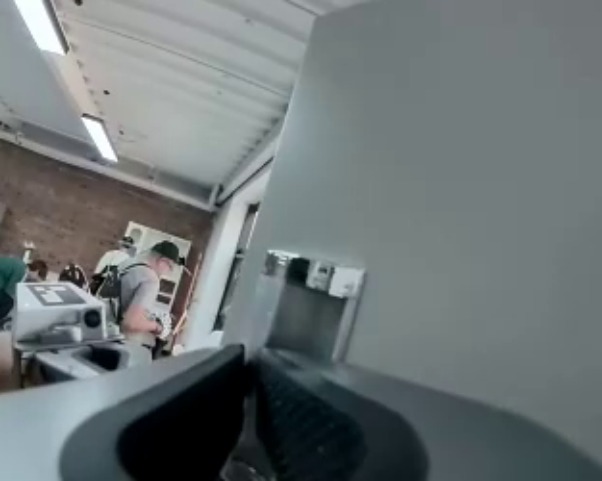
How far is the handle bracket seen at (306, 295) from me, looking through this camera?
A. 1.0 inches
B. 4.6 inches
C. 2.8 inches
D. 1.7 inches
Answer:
B.
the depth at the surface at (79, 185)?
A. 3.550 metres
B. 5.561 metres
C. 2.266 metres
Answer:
A.
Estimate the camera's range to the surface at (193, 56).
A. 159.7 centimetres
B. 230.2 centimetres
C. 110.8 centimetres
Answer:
A.
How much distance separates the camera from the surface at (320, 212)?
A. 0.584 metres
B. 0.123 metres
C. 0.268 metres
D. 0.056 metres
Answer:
B.
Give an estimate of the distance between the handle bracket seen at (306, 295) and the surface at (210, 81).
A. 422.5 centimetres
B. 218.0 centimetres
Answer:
B.
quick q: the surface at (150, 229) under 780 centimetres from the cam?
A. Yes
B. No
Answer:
A.
